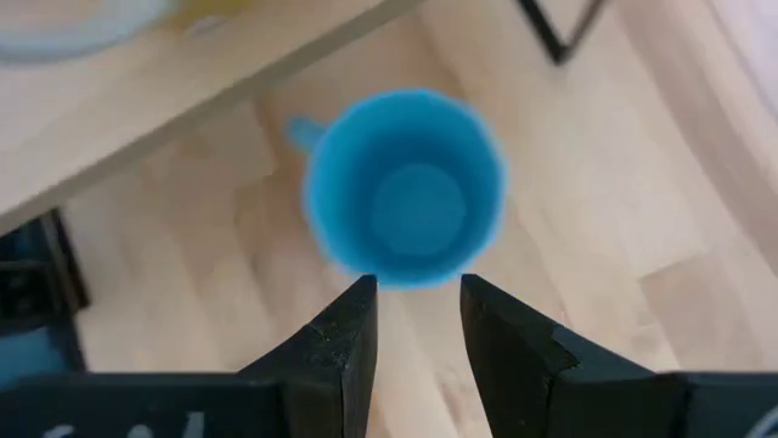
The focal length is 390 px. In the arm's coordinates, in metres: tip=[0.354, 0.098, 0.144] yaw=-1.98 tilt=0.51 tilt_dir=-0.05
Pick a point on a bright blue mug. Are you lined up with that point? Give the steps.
Bright blue mug: at (405, 189)
Spot straight below the gripper: (441, 279)
Error right in the image ≈ -0.028 m
Error up in the image ≈ 0.059 m
Image right, in the arm's axes = (cos(yaw), sin(yaw)) = (cos(-1.98), sin(-1.98)) = (-0.398, -0.917)
Image up, in the arm's axes = (-sin(yaw), cos(yaw)) = (0.917, -0.398)
Move = error right × image right + error up × image up = -0.028 × (-0.398, -0.917) + 0.059 × (0.917, -0.398) = (0.065, 0.002) m
Target = tip + move = (0.354, 0.098) + (0.065, 0.002) = (0.419, 0.100) m
Length of the move = √(0.065² + 0.002²) = 0.065 m
Lined up (within 0.02 m)? 0.065 ≥ 0.02, so no
